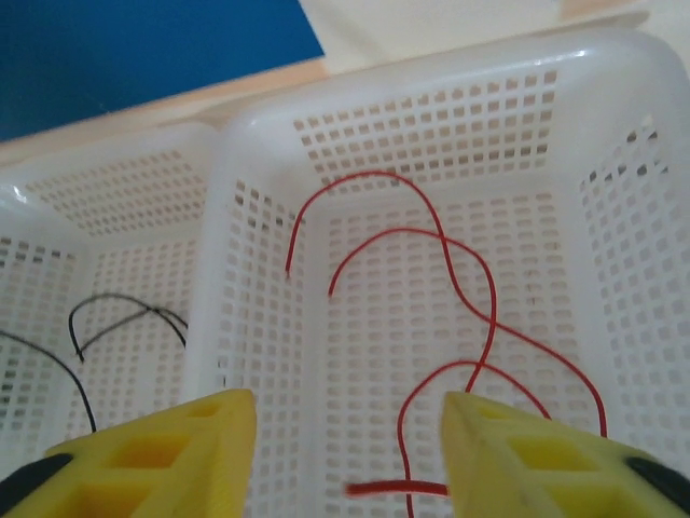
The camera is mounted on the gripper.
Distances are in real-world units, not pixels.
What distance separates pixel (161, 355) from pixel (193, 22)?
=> 26.4 centimetres.
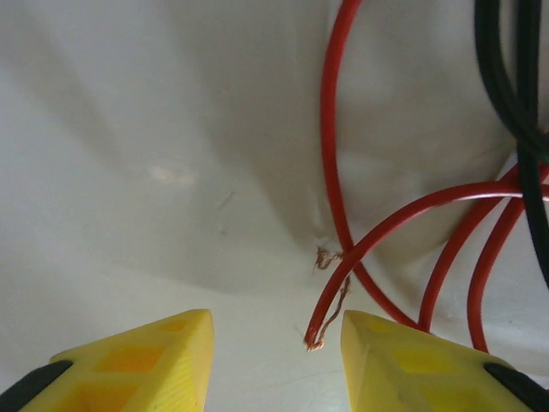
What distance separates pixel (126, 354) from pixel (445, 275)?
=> 7.8 centimetres.
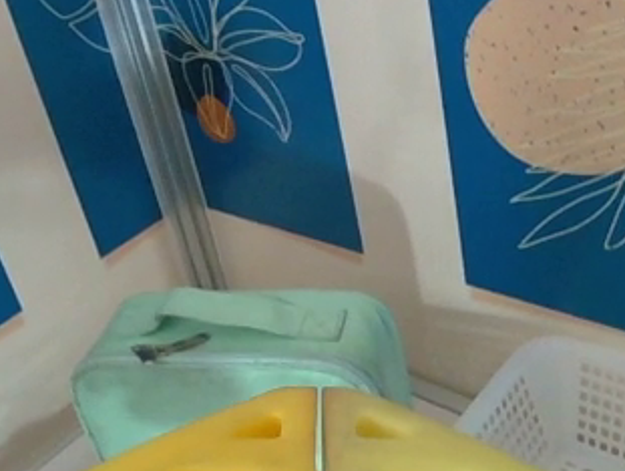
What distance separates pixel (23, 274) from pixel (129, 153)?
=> 18.3 centimetres.
